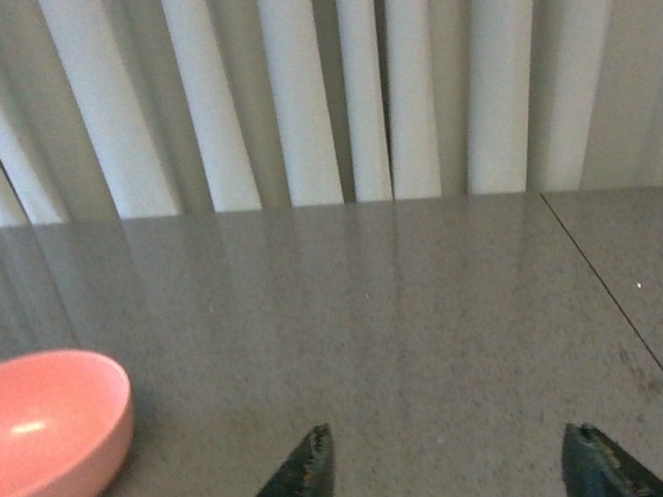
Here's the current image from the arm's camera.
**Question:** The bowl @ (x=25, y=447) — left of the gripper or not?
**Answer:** Yes

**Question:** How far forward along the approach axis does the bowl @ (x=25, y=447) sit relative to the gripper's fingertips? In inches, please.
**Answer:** 7.7 inches

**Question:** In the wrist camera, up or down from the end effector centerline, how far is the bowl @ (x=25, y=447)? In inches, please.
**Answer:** Down by 7.5 inches

